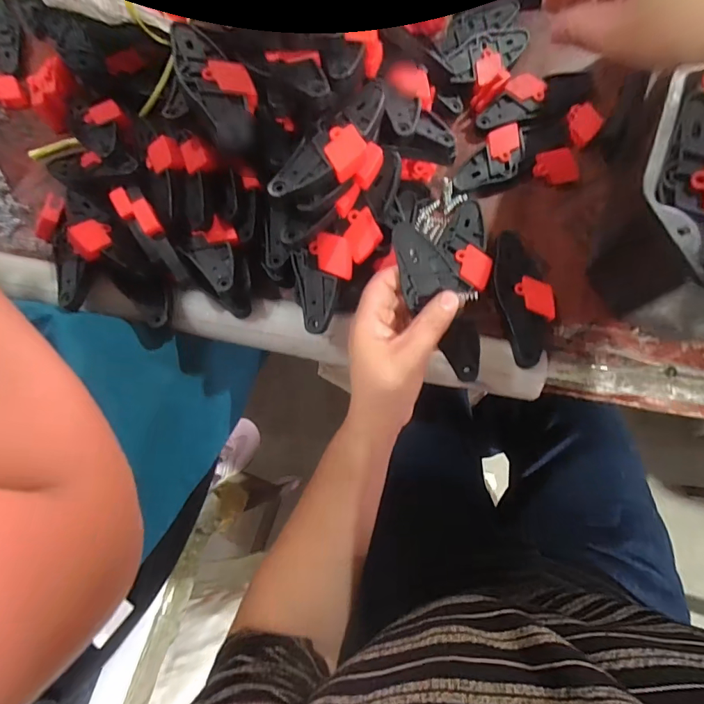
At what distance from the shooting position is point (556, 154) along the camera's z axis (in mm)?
395

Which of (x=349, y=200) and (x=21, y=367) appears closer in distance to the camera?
(x=21, y=367)

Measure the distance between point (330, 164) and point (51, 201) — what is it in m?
0.28

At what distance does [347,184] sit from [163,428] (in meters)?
0.26

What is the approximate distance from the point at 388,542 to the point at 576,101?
1.755 feet

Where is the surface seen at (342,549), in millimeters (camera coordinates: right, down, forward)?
(-7, 151, 320)

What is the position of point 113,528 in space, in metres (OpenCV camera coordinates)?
(-0.130, 0.096, 0.228)

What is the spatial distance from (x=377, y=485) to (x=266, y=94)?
0.32m

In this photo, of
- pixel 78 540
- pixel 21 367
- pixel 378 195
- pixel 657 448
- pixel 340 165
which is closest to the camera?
pixel 78 540

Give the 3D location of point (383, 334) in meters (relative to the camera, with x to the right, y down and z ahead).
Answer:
(0.023, -0.013, 0.310)

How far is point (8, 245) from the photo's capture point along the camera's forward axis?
1.333 feet

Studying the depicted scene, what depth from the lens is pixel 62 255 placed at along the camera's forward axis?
0.38 metres

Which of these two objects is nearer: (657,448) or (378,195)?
(378,195)

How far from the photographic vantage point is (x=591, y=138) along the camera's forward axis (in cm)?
40.5

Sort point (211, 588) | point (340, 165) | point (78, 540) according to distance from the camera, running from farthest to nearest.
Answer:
point (211, 588) → point (340, 165) → point (78, 540)

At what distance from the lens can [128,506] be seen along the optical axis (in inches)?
9.72

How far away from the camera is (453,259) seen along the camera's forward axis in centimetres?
38.6

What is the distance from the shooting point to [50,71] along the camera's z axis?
1.370 ft

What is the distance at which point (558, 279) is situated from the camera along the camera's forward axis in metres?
0.39

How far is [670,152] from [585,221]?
0.13 metres

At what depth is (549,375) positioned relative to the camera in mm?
363

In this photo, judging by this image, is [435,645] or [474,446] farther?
[474,446]

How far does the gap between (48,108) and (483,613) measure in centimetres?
56.6
